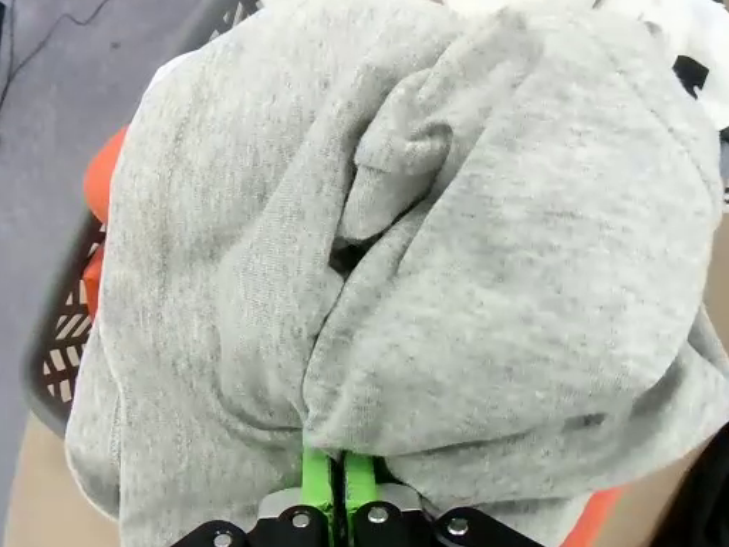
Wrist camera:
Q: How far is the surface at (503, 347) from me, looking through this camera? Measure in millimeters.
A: ~96 mm
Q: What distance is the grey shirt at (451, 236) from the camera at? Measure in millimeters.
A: ~101 mm
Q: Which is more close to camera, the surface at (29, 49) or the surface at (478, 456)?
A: The surface at (478, 456)
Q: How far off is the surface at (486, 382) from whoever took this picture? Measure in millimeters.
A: ~98 mm
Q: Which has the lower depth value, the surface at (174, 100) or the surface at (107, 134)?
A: The surface at (174, 100)
